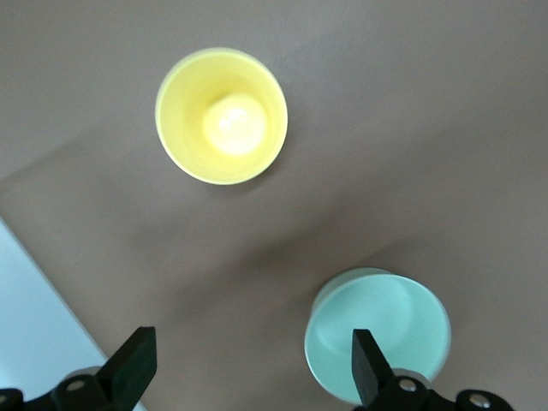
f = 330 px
<question>What planar nudge makes the fingers point straight at the cup located at <220, 116> in mm? Count right and up as positive.</question>
<answer>(-34, 126)</answer>
<question>Forward gap along the tool axis between gripper tips and the cup located at <220, 116> in mm?</question>
<answer>107</answer>
